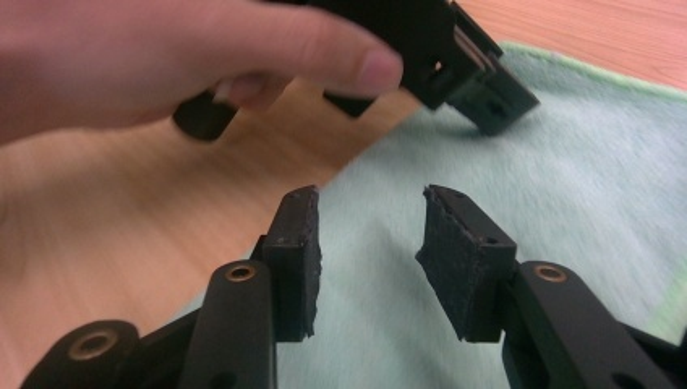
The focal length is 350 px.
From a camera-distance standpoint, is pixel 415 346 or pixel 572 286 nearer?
pixel 572 286

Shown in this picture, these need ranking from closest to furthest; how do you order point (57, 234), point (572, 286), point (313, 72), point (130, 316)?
point (572, 286) < point (313, 72) < point (130, 316) < point (57, 234)

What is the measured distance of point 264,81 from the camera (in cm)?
13.0

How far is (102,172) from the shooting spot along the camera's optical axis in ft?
0.607

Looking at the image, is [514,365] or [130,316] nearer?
[514,365]

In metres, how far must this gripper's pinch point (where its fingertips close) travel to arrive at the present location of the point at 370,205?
0.039

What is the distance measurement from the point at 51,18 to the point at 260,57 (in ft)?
0.200

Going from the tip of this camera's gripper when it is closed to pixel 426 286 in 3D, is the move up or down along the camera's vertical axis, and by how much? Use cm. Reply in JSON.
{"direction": "down", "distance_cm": 2.7}

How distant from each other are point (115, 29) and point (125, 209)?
9.4 cm

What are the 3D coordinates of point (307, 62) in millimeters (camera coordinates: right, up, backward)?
(-11, 39, -104)

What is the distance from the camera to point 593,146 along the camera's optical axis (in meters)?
0.149

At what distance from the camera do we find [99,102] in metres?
0.118

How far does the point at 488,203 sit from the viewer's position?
144 mm

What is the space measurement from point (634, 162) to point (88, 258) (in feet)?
0.771

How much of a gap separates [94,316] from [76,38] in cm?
10.2

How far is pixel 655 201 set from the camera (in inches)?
5.23

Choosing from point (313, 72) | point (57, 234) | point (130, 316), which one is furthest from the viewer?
point (57, 234)

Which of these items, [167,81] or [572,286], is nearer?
[572,286]

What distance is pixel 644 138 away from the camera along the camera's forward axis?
0.482 feet

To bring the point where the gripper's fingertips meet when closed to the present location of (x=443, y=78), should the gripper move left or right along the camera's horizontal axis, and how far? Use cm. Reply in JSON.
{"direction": "right", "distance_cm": 2.4}

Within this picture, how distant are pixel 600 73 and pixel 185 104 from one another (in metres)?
0.188

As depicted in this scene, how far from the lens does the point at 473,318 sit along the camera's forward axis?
0.075 m

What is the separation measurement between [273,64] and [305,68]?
10 mm

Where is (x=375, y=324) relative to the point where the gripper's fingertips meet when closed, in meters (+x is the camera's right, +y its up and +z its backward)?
(0.002, -0.039, -0.011)

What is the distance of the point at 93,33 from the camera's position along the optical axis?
0.103 meters

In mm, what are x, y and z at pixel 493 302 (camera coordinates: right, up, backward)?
(31, -23, -73)

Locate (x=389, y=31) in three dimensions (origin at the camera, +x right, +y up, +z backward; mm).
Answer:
(14, 49, -107)
